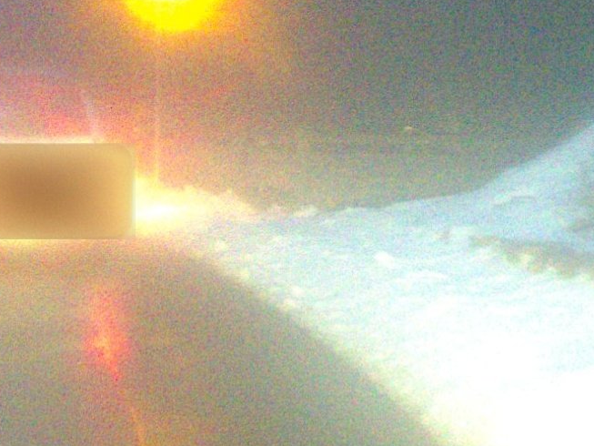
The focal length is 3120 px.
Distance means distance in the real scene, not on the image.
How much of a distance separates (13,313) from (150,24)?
35.4 ft

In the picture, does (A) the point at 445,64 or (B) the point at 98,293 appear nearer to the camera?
(B) the point at 98,293

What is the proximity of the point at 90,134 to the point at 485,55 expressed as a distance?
7.22 metres

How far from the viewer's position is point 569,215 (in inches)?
782

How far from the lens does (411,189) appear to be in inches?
1039

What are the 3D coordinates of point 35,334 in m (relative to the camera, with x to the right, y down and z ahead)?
(-1.77, 0.75, 21.07)

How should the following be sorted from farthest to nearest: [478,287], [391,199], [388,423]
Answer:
[391,199], [478,287], [388,423]

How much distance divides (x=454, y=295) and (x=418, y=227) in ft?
20.0

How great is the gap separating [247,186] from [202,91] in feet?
11.7

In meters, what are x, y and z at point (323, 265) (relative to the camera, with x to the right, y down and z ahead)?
(0.17, 0.27, 20.33)

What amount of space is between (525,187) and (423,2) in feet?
6.86

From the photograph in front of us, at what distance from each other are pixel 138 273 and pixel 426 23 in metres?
6.80

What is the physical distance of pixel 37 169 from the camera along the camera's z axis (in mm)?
21126

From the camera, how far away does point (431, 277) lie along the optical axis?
17.9 meters

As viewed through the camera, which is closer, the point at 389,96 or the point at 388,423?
the point at 388,423

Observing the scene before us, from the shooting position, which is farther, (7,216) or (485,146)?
(485,146)

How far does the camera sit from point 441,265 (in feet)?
59.8

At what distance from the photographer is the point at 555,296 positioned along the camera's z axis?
49.1 feet

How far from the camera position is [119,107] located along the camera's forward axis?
842 inches

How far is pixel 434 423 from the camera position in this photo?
42.4 feet

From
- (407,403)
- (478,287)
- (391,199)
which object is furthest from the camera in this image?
(391,199)

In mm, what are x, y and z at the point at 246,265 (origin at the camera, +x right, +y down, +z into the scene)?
(-357, 291, 21819)

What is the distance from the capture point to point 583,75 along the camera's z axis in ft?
87.5
